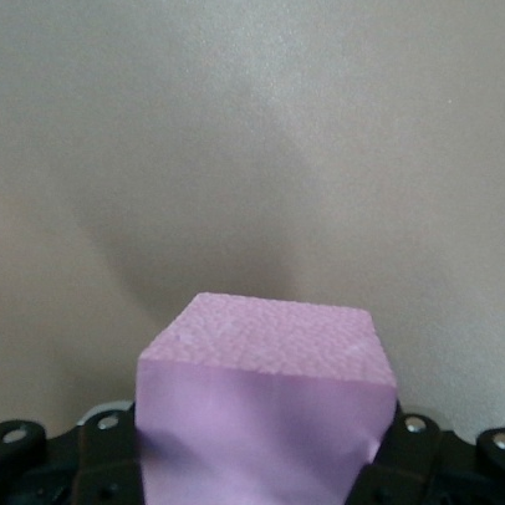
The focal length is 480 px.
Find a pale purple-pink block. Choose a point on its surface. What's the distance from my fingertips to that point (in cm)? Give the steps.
Where the fingertips would meet: pixel (274, 394), depth ≈ 16.4 cm
Pale purple-pink block: pixel (266, 398), depth ≈ 10.6 cm
Ahead = object depth - fingertip depth = 10.6 - 16.4 = -5.8 cm
Right of the fingertips ≈ 0.2 cm
Down from the fingertips ≈ -2.1 cm
Distance = sqrt(ahead^2 + right^2 + down^2) = sqrt((-5.8)^2 + 0.2^2 + (-2.1)^2) = 6.2 cm
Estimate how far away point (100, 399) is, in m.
0.231
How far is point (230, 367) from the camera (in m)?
0.106
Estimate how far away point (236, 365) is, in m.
0.107
